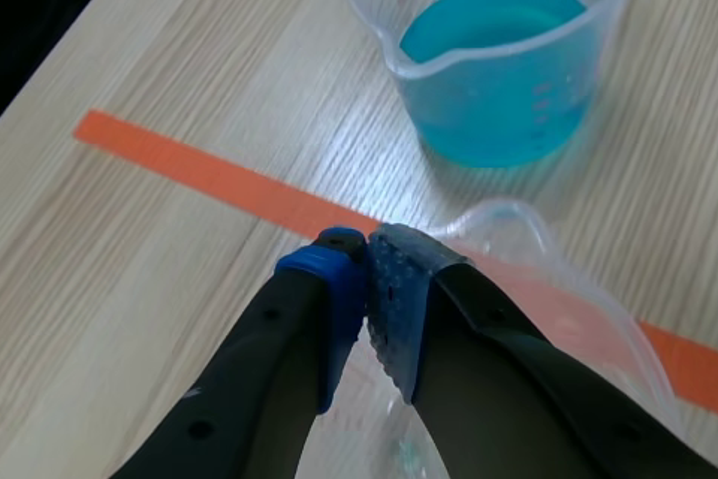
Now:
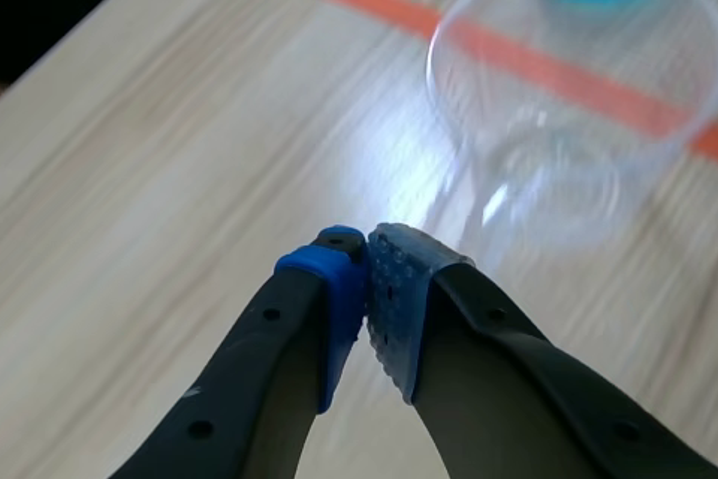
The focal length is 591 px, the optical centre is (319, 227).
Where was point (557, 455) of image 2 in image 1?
on the gripper
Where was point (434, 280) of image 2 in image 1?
on the gripper
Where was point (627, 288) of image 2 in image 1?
out of view
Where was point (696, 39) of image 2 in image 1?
[628, 205]
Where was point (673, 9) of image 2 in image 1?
[594, 162]
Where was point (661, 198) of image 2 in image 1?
hidden
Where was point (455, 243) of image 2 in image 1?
out of view
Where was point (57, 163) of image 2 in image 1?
out of view
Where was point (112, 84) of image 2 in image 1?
out of view
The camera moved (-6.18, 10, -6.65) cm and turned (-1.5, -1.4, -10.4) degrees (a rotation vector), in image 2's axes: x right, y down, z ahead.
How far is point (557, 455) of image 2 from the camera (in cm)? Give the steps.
Same point in image 1: it moves with the camera, so can't triangulate
Depth by eye ≈ 6.5 cm
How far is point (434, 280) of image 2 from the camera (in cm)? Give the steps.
Same point in image 1: it moves with the camera, so can't triangulate
Depth by eye ≈ 9.4 cm
